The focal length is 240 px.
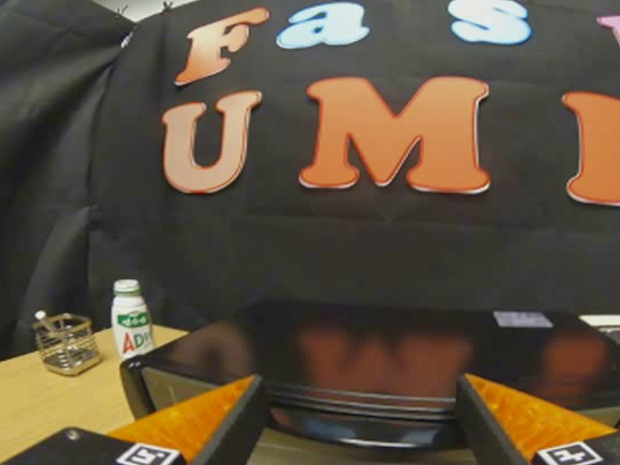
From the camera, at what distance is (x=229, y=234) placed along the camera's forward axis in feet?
2.341

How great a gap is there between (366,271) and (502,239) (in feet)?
1.341

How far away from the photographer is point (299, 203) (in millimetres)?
677

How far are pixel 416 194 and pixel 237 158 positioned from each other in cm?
51.6

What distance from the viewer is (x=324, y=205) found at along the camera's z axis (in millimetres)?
662

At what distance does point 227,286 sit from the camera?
72.5 centimetres

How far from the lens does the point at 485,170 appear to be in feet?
1.709

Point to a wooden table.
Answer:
(5,408)

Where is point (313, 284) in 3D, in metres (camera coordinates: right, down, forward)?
(0.009, 0.149, 0.685)

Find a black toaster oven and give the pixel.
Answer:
(413, 362)

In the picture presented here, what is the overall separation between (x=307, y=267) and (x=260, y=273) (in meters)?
0.148

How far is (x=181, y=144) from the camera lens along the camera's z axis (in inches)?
25.60

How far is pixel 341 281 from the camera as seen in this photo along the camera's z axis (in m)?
0.667

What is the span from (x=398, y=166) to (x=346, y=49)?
396 millimetres

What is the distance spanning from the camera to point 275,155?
2.189 ft

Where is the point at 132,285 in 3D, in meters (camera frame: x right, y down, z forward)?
(-0.391, 0.110, 0.428)

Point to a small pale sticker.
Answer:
(524, 319)

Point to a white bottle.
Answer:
(130, 319)

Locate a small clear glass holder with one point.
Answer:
(67, 343)
